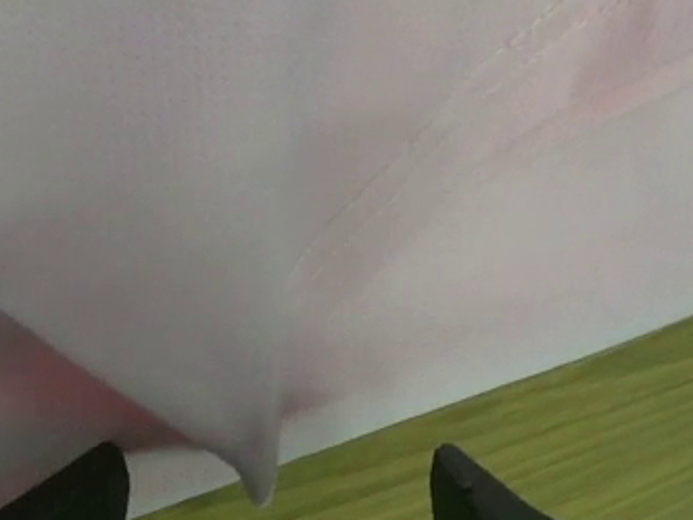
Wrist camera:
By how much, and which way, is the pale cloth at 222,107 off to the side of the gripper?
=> left by 0.7 cm
